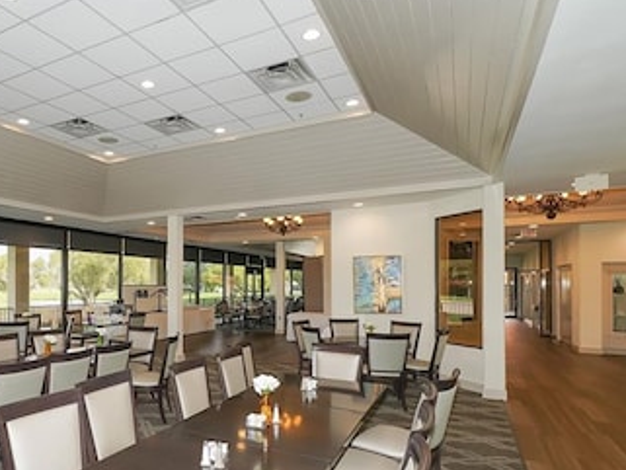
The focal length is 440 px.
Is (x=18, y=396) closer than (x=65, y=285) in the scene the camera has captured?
Yes

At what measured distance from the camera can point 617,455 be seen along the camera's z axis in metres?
4.75

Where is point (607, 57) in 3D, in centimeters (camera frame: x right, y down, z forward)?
(158, -99, 325)

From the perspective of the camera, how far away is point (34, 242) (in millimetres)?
8371

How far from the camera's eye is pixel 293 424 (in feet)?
8.46

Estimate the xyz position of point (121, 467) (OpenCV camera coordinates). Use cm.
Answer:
(-84, 103, 170)

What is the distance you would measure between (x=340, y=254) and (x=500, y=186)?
112 inches

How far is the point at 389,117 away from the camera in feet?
18.9

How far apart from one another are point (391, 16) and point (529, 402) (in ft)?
17.8

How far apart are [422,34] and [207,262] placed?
13.1 meters

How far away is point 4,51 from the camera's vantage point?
11.6 ft

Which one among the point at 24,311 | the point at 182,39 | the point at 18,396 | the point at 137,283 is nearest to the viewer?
the point at 18,396

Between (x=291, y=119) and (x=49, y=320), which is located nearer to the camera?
(x=291, y=119)

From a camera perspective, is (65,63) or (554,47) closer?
(554,47)

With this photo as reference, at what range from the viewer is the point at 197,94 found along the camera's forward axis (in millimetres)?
4905

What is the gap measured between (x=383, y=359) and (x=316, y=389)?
8.31ft

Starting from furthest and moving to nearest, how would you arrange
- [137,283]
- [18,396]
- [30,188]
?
[137,283], [30,188], [18,396]

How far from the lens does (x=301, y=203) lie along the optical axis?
7651 millimetres

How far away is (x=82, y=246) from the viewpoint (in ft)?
32.1

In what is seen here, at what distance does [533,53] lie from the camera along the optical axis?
123 inches

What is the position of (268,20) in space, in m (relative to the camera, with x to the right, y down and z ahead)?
(-0.44, -1.69, 3.71)

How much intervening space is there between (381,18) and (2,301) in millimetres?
8624

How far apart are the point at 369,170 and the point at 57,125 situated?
4323 millimetres
